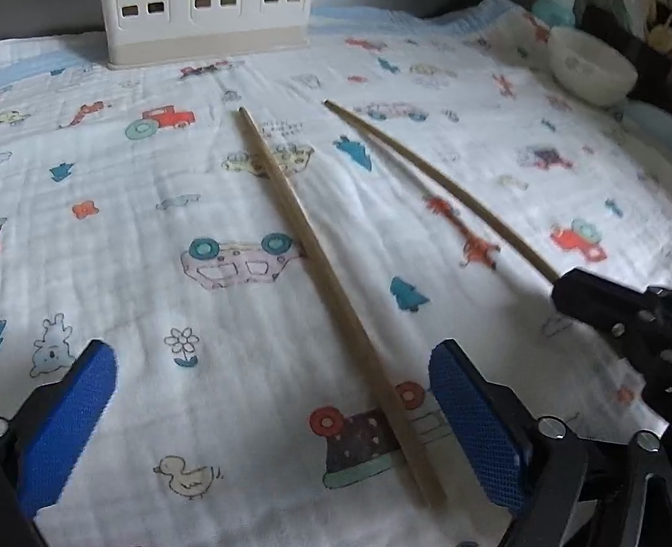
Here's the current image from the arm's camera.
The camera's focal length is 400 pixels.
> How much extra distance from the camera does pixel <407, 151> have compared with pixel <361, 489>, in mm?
113 mm behind.
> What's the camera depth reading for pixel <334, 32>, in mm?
Looks like 375 mm.
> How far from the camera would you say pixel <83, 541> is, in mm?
Maybe 85 mm.
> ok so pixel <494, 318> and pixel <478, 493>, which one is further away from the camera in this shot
Pixel <494, 318> is the farther one.
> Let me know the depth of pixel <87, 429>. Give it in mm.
The depth is 84 mm.
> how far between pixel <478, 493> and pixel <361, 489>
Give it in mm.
42 mm
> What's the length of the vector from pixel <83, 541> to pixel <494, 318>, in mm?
Close to 179 mm.
